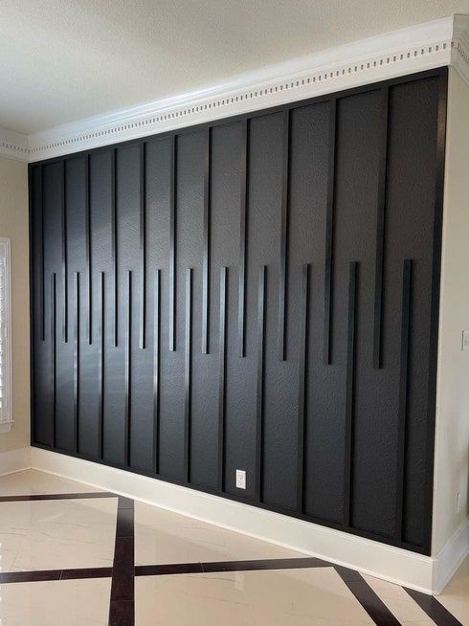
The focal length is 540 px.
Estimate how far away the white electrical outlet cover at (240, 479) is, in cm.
328.9
